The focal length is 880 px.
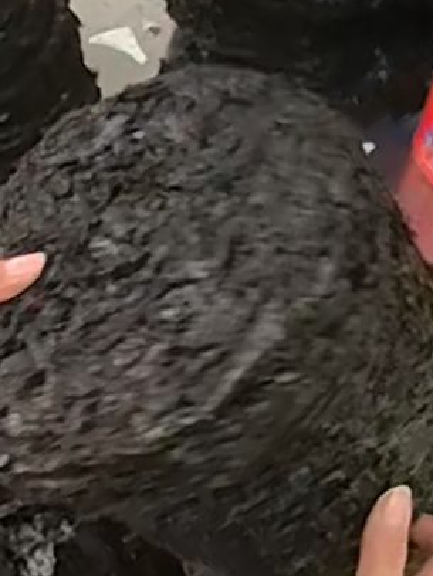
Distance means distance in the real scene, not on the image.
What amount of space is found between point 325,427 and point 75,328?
108 millimetres

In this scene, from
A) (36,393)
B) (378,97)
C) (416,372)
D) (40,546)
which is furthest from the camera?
(378,97)

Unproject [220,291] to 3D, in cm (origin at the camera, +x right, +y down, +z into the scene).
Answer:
(0.2, 0.1, 32.2)

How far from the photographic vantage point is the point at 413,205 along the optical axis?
3.140ft

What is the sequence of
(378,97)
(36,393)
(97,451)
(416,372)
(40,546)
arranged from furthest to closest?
1. (378,97)
2. (40,546)
3. (416,372)
4. (36,393)
5. (97,451)

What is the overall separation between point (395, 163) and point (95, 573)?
543 mm

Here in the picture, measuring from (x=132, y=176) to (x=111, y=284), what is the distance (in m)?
0.058

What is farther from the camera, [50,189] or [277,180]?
[50,189]

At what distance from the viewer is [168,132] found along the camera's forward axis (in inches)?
15.55

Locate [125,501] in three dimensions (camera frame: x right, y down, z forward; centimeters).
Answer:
(-3.3, 7.7, 32.1)

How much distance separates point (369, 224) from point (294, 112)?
0.067m

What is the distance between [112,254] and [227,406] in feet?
0.336

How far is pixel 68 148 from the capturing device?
1.410ft

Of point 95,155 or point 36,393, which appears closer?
point 36,393

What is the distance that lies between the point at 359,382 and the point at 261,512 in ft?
0.236

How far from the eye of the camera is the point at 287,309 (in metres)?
0.303

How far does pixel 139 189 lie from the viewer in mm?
387

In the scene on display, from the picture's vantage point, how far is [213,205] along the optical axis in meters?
0.356

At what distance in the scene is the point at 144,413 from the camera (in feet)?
1.010

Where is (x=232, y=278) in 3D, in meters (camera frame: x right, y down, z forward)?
(0.006, -0.003, 0.321)

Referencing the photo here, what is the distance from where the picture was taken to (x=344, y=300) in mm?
310

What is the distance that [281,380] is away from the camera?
0.992ft

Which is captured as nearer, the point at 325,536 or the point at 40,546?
the point at 325,536
